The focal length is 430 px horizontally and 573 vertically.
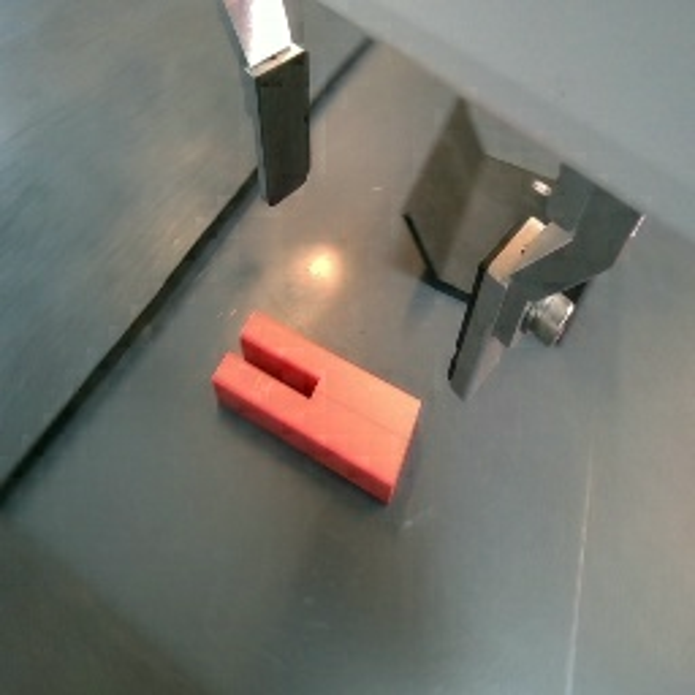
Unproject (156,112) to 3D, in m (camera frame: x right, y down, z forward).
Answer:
(-0.116, -0.113, 0.268)

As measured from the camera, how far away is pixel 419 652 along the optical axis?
174mm

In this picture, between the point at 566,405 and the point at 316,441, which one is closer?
the point at 316,441

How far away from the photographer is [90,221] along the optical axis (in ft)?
0.765

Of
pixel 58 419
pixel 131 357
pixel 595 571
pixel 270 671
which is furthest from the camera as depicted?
pixel 131 357

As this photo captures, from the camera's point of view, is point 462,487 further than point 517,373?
No

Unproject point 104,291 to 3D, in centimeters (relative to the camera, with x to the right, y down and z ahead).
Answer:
(-13.0, -2.4, 23.3)

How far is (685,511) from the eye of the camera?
20.5 centimetres

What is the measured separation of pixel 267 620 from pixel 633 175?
0.174m

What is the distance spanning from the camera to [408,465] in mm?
214

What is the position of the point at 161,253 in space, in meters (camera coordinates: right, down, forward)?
(-0.108, -0.044, 0.257)

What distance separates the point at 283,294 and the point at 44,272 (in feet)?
0.417

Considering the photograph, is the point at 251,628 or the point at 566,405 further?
the point at 566,405

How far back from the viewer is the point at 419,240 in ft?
0.843

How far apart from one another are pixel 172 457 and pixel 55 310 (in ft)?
0.273

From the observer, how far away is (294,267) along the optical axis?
27.9 centimetres

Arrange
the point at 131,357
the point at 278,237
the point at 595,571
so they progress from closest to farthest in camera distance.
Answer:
the point at 595,571 < the point at 131,357 < the point at 278,237

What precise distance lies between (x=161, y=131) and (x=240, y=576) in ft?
0.685

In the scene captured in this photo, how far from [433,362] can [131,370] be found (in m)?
0.170

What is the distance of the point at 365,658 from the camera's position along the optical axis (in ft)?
0.566

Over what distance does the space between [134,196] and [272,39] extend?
15.2 centimetres

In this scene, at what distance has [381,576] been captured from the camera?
18.8 cm

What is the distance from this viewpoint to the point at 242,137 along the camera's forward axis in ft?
1.016
